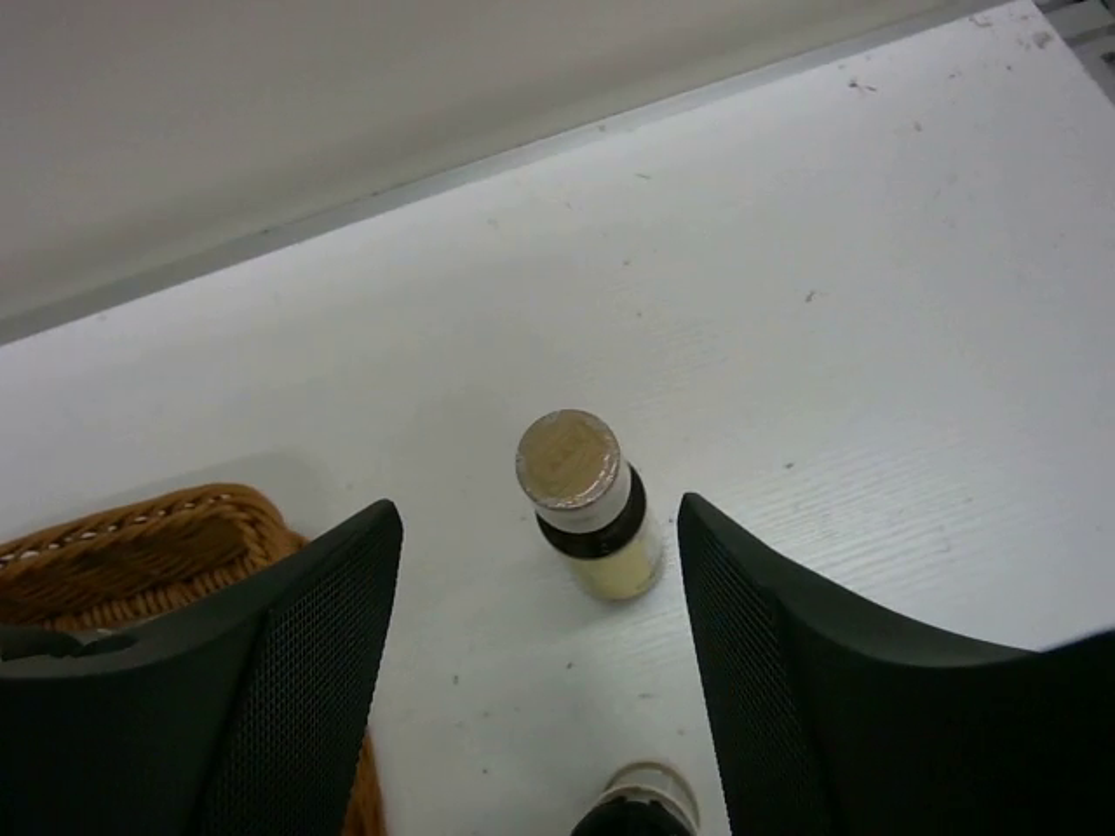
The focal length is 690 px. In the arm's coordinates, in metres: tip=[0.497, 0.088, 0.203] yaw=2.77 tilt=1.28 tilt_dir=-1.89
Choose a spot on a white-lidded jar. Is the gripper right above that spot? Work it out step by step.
White-lidded jar: at (575, 474)
Spot straight below the gripper: (626, 618)
Error right in the picture ≈ 0.005 m (measured parallel to the ground, though from here the point appears left of the landing spot)
Error up in the picture ≈ 0.018 m
Picture right, in the arm's axes = (cos(yaw), sin(yaw)) = (cos(2.77), sin(2.77)) = (-0.932, 0.363)
Picture up, in the arm's axes = (-sin(yaw), cos(yaw)) = (-0.363, -0.932)
Move = error right * picture right + error up * picture up = 0.005 * (-0.932, 0.363) + 0.018 * (-0.363, -0.932) = (-0.011, -0.015) m
Target = tip + move = (0.497, 0.088) + (-0.011, -0.015) = (0.486, 0.073) m
Length of the move = sqrt((-0.011)^2 + (-0.015)^2) = 0.019 m
Lined up (within 0.02 m)? 0.019 < 0.02, so yes
